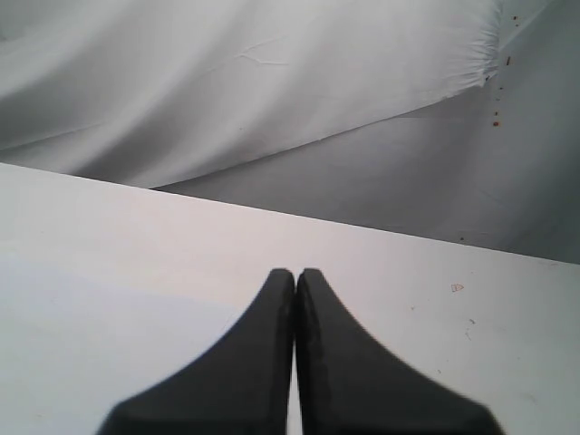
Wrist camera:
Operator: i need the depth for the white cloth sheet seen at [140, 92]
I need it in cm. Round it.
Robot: 103 centimeters
